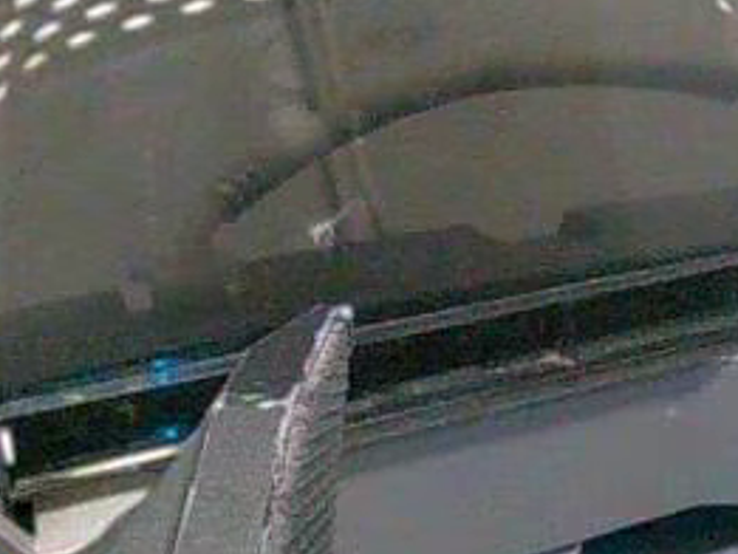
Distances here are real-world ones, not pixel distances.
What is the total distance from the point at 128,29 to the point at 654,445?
0.822ft

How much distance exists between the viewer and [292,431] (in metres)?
0.085

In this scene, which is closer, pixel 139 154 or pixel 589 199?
pixel 139 154

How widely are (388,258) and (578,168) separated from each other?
8.1 cm

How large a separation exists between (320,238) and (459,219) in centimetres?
5.3

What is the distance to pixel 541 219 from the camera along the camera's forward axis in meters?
0.431

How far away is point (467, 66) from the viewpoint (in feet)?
1.334

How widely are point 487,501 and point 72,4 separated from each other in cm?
22.7

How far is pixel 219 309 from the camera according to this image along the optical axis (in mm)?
399

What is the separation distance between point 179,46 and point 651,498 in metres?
0.251

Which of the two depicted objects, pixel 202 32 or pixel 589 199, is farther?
pixel 589 199

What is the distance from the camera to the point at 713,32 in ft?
1.418

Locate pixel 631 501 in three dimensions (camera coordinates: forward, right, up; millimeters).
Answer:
(451, 103, -87)

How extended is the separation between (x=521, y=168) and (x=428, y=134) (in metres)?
0.040

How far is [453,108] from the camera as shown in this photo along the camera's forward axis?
1.342ft

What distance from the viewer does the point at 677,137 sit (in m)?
0.440

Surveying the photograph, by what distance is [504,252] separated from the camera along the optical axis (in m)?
0.431

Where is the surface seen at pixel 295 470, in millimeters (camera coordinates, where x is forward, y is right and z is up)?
(83, -5, -14)

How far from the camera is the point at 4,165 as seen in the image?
14.23 inches

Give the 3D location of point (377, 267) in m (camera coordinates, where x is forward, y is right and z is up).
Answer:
(0.415, 0.003, 0.005)
